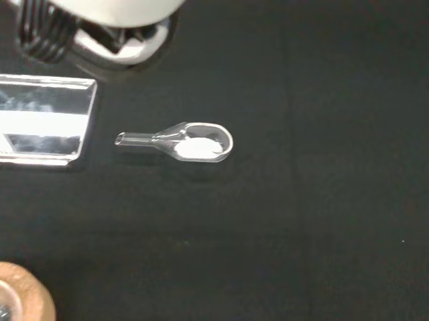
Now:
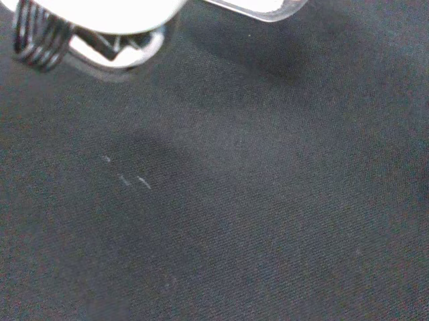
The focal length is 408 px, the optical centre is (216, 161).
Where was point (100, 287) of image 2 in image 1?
[184, 287]
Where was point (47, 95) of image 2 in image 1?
[139, 220]
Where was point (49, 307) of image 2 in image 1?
[168, 299]
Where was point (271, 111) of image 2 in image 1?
[230, 199]
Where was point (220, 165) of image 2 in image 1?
[215, 228]
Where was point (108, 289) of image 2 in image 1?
[187, 287]
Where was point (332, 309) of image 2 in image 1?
[274, 272]
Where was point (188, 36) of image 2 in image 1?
[187, 177]
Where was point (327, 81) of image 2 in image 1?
[250, 179]
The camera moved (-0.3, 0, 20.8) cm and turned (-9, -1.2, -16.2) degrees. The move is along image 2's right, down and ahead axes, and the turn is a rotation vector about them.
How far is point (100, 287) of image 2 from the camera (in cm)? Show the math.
Same point in image 1: (184, 287)
Lens distortion: small
With the camera's turn undone = (184, 287) rotated by (9, 1.2, 16.2) degrees = (170, 208)
Parallax in y = 208 - 287 = -79 px
Pixels from centre = 208 - 161 = 47 px
Depth = (focal length · move down - pixels from centre · move ahead) / parallax = (408 · 0 - 47 · 20.8) / (-79) = (0 - 977.6) / (-79) = -977.6 / (-79) = 12.4 cm
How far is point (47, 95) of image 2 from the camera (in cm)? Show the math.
Same point in image 1: (139, 220)
Lens distortion: small
With the camera's turn undone = (139, 220) rotated by (9, 1.2, 16.2) degrees = (144, 134)
Parallax in x = 144 - 47 = 97 px
Pixels from centre = 144 - 216 = -72 px
Depth = (focal length · move right - pixels from centre · move ahead) / parallax = (408 · (-0.3) - (-72) · 20.8) / 97 = (-122.4 - (-1497.6)) / 97 = 1375.2 / 97 = 14.2 cm
